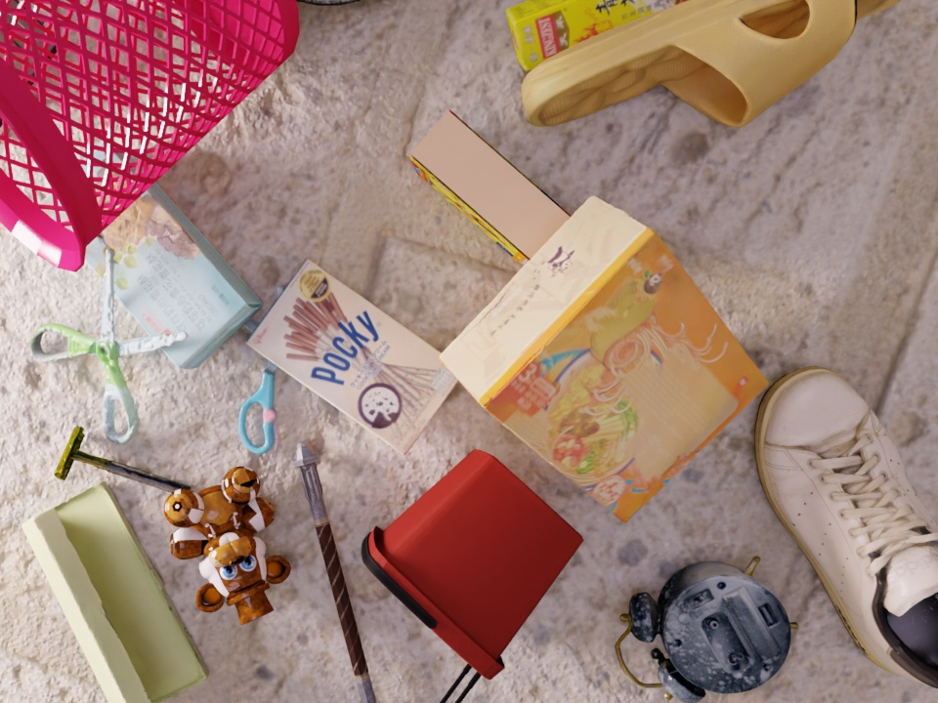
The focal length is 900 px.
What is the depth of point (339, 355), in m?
0.68
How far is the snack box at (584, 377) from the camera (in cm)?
60.8
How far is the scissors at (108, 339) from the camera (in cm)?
69.6
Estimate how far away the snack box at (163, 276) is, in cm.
69.5
